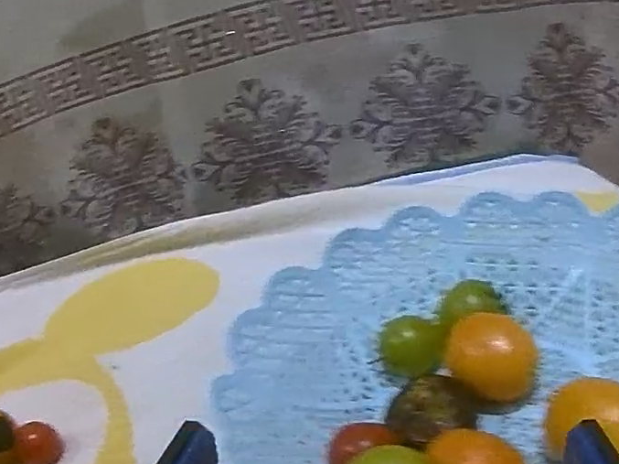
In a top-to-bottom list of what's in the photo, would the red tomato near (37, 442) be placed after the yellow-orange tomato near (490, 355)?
yes
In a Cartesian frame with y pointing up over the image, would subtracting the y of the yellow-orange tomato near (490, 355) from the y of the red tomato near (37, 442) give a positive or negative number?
negative
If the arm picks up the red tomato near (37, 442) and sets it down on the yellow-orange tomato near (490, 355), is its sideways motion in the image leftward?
no
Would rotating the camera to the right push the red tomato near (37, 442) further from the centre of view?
yes
